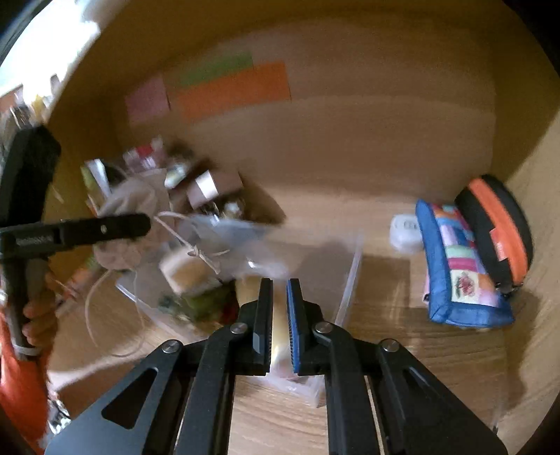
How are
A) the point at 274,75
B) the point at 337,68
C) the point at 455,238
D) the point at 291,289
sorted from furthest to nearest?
the point at 274,75
the point at 337,68
the point at 455,238
the point at 291,289

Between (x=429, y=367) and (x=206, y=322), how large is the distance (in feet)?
0.804

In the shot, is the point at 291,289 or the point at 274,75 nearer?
the point at 291,289

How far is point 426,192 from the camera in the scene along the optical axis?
0.882 feet

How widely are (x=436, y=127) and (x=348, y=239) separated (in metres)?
0.207

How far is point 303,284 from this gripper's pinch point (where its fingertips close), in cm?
14.7

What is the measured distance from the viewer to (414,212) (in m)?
0.295

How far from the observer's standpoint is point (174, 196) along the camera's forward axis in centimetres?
33.4

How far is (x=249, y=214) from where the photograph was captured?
15.34 inches

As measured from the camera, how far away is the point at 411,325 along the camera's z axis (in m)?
0.191

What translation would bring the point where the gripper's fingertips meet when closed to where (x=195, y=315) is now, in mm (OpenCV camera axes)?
(-92, 55, 86)

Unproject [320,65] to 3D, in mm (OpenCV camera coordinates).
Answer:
(58, -225, 221)

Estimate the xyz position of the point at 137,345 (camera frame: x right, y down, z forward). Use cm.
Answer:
(-19.0, 15.3, 21.8)

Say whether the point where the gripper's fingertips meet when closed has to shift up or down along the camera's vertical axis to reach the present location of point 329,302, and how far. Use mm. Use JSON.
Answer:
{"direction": "down", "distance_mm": 46}

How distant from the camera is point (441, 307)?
0.149 meters

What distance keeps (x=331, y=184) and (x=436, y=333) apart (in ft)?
0.854

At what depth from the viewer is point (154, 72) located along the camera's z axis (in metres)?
0.284

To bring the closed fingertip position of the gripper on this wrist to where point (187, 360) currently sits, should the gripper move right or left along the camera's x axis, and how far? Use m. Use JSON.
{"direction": "left", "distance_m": 0.034}

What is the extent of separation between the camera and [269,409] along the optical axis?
0.152m

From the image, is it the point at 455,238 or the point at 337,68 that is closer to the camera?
the point at 455,238

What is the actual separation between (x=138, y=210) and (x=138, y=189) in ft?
0.058

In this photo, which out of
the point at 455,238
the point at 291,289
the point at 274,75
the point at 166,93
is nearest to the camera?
the point at 291,289

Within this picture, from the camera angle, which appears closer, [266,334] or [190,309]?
[266,334]

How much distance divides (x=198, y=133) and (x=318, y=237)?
289mm

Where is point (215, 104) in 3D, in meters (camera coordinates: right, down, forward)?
(-0.103, -0.215, 0.304)

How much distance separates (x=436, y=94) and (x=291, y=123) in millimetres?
220

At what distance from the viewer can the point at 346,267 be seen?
0.245m
